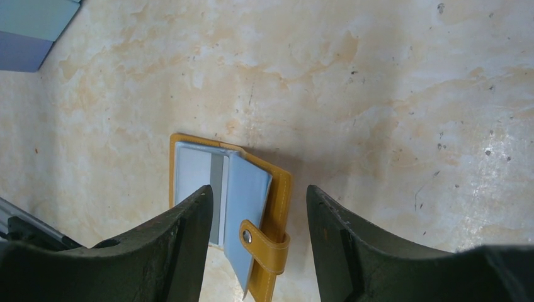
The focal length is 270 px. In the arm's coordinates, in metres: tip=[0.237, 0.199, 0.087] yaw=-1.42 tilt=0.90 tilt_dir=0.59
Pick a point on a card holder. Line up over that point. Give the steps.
Card holder: pixel (266, 241)
Spot straight below the gripper: (281, 182)
Offset right in the image ≈ -0.003 m
Offset up in the image ≈ -0.035 m
Image right, in the arm's axes = (cos(yaw), sin(yaw)) = (cos(-1.42), sin(-1.42)) = (0.150, -0.989)
Image up, in the arm's axes = (-sin(yaw), cos(yaw)) = (0.989, 0.150)
Move = offset right * image right + offset up * image up = -0.003 * (0.150, -0.989) + (-0.035) * (0.989, 0.150) = (-0.035, -0.002) m
Target = tip + move = (0.237, 0.199) + (-0.035, -0.002) = (0.202, 0.197) m
Distance to move = sqrt((-0.035)^2 + (-0.002)^2) = 0.035 m
Lined up before the move (within 0.02 m)? 0.035 >= 0.02, so no
